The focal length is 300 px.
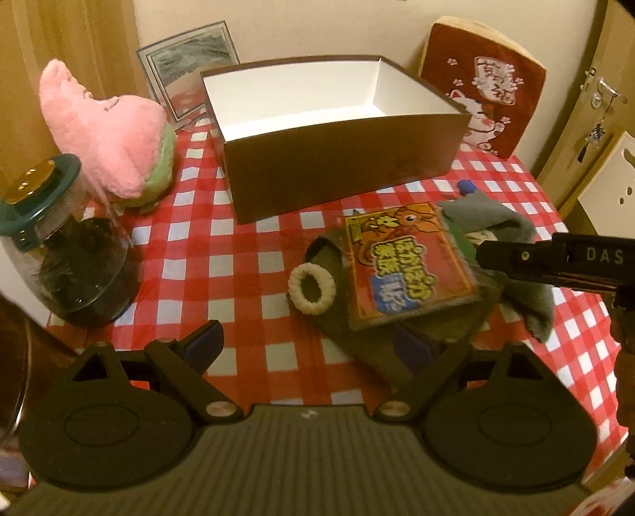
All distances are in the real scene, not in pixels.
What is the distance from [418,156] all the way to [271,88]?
27.7 centimetres

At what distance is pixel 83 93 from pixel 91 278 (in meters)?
0.24

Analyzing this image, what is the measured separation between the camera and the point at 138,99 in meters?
0.30

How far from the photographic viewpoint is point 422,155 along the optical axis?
0.38 meters

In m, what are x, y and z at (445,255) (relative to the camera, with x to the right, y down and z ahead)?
(0.126, 0.004, 0.249)

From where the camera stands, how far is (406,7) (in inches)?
18.53

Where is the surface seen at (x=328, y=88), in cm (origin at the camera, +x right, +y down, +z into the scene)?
(3.8, -30.7, 49.7)

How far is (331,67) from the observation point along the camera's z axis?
1.521 feet

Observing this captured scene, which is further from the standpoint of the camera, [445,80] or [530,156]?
[530,156]

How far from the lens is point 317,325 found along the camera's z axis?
279 mm

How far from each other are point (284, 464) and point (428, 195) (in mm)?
424

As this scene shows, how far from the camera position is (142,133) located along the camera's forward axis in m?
0.29

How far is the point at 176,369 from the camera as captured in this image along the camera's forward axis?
74 mm

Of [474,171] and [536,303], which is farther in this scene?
[474,171]

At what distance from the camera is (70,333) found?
24.7 cm

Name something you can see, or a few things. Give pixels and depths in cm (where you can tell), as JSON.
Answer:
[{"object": "olive-green cloth", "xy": [381, 349], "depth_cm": 23.5}, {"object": "clear jar", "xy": [67, 253]}, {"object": "red-checked tablecloth", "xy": [222, 258], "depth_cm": 32.6}, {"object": "cream scrunchie", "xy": [312, 288], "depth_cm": 28.8}, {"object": "pink plush", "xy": [107, 135], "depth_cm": 26.1}, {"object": "orange packet", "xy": [408, 265], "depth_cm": 25.4}]

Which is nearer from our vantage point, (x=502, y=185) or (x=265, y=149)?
(x=265, y=149)

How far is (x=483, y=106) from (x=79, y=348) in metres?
0.72
